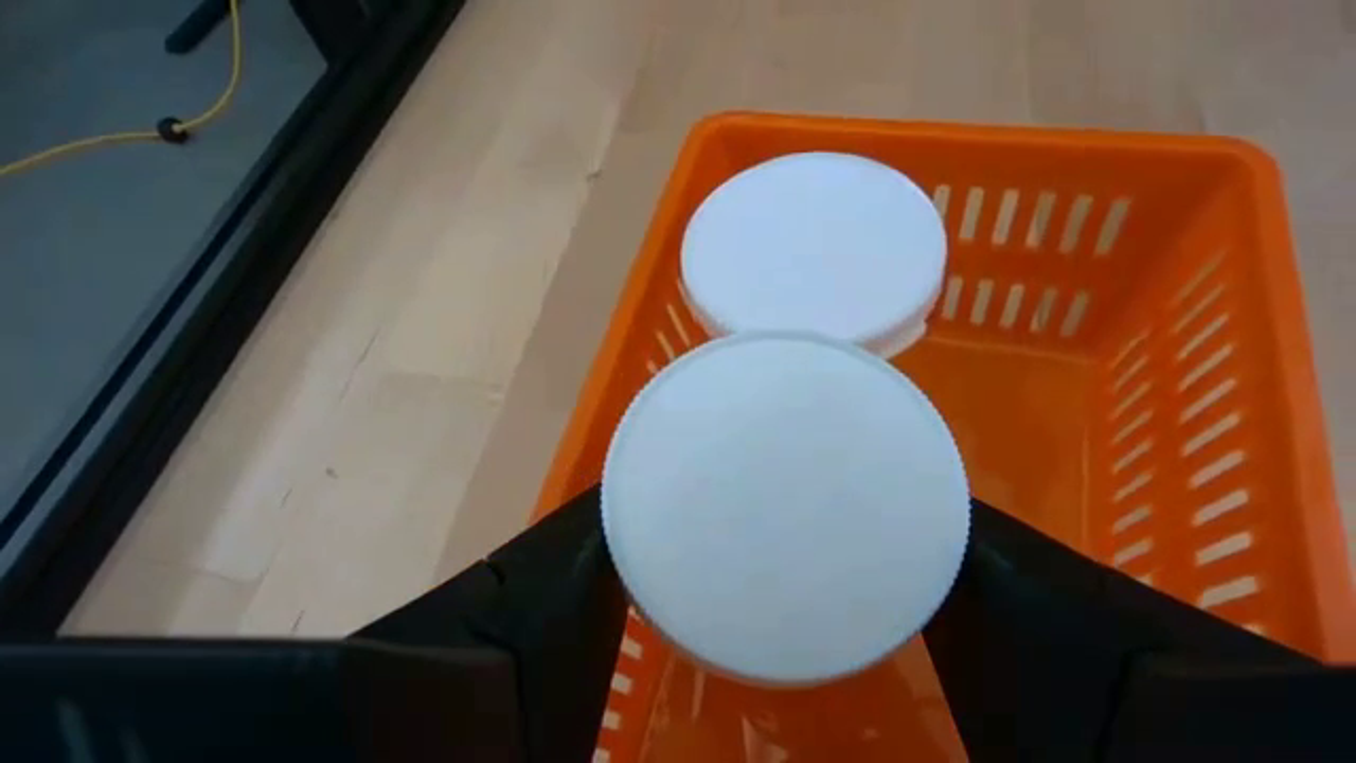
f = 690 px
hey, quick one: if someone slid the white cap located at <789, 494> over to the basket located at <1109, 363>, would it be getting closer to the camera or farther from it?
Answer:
farther
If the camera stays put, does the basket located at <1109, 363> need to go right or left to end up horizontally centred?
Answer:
left
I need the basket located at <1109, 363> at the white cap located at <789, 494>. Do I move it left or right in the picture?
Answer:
left
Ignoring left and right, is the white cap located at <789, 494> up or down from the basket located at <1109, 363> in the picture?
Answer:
down
